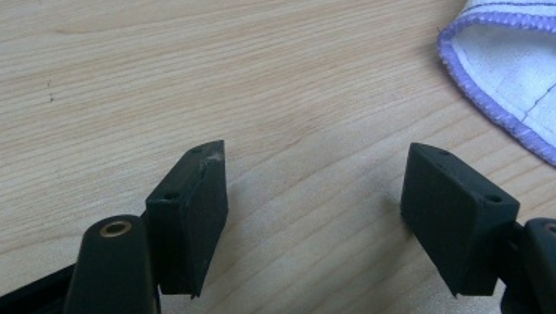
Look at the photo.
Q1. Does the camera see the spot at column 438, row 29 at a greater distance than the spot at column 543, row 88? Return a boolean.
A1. True

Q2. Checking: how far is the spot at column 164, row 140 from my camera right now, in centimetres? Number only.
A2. 11.9

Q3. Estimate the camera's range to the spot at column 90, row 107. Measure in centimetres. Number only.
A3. 12.7

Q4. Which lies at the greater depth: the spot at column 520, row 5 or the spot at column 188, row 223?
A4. spot at column 520, row 5

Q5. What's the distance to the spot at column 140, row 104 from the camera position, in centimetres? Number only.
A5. 12.7

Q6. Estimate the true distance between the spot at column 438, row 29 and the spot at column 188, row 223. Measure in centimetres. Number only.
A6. 14.2

